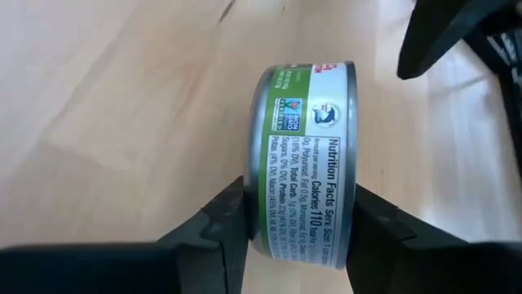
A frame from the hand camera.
Input: Relative to the photo, should the green label be pushed down or up so it arrives at the tuna tin seen at 299,171?
Output: down
Input: Is the width of the tuna tin seen at 299,171 too great for fingers that open to 5.6 cm? Yes or no?
Output: no
